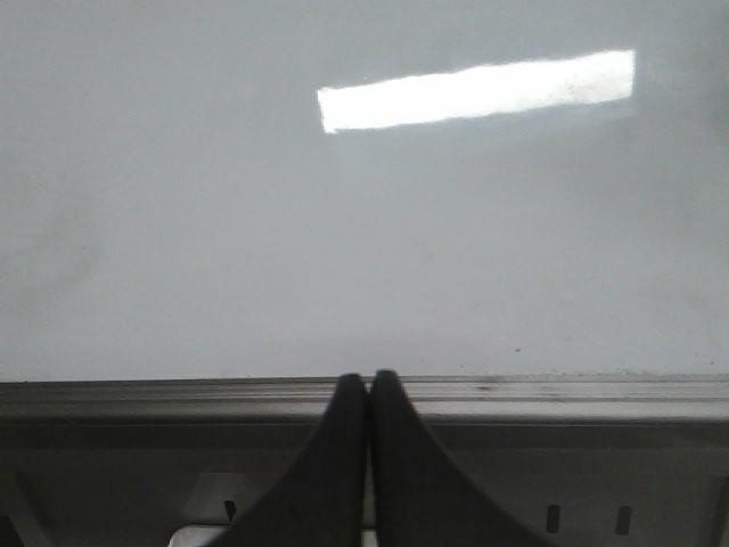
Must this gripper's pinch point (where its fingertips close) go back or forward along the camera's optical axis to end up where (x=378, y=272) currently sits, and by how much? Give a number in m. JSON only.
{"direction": "forward", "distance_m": 0.152}

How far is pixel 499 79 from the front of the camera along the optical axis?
280 millimetres

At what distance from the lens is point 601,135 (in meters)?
0.267

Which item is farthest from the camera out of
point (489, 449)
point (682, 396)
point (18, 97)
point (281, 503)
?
point (18, 97)

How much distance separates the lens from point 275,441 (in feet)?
0.893

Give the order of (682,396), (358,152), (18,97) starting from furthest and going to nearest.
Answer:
(18,97)
(358,152)
(682,396)

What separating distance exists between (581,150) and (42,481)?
37.3cm

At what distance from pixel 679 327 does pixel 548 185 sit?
85 mm

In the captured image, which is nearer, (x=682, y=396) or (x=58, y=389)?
(x=682, y=396)

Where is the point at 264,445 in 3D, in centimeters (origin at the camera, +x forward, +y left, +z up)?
(27.5, 5.1, -9.0)

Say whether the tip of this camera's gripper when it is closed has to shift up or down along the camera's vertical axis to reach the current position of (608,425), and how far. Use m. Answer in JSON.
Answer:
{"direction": "down", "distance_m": 0.038}

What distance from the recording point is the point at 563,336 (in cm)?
25.1

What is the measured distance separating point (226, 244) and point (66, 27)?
16.5cm

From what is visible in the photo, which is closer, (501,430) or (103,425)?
(501,430)

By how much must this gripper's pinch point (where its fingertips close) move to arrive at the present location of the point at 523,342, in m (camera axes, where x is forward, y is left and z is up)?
(0.136, -0.069, -0.005)

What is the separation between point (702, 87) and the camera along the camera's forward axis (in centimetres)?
26.4

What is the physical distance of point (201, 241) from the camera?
28.6 centimetres

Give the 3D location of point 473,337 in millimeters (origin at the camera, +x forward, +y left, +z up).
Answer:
(257, -48, -35)

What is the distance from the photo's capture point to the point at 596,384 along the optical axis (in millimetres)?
244

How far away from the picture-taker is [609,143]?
266mm

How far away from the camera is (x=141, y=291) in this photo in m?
0.285

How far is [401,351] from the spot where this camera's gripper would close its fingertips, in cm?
14.4

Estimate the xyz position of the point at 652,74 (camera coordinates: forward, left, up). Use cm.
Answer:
(26.9, -13.5, 8.9)

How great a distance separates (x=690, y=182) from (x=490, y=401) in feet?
0.444

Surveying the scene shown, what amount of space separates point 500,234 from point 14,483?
339mm

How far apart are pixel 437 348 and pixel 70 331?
0.186m

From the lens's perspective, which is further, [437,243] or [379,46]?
[379,46]
